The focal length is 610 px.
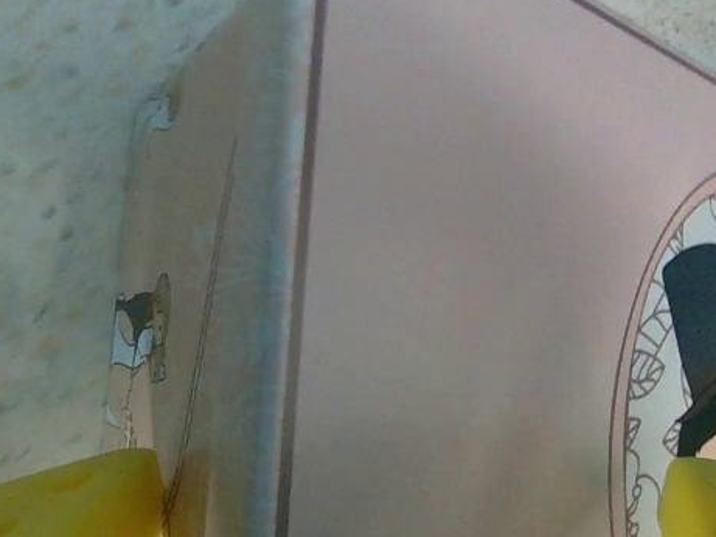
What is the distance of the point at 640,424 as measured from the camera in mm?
97

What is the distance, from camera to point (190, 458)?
0.085m

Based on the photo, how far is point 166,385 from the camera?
0.326 ft

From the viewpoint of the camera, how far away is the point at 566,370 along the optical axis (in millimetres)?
89

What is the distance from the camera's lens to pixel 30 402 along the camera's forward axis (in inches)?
4.99

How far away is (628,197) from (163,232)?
0.266 feet

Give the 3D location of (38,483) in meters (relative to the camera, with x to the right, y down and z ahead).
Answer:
(-0.042, 0.028, 0.082)

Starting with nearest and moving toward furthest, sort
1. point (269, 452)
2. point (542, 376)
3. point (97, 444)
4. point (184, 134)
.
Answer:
1. point (269, 452)
2. point (542, 376)
3. point (184, 134)
4. point (97, 444)

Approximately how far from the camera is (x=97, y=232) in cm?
13.5

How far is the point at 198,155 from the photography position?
0.326ft

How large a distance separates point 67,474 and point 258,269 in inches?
1.66

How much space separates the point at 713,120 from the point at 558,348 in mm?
61

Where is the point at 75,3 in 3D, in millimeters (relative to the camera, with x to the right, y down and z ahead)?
(-61, -57, 134)

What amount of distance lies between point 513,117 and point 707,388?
6.6 cm

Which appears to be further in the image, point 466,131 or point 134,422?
point 134,422

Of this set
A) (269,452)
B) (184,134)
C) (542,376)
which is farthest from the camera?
(184,134)

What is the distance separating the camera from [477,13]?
8.3 centimetres

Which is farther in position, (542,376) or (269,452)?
(542,376)

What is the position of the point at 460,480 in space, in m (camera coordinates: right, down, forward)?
(0.013, 0.028, 0.078)

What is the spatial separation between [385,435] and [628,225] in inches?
2.17

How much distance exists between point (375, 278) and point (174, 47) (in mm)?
100

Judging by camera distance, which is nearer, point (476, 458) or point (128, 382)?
point (476, 458)

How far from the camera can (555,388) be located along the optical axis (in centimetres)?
8.8
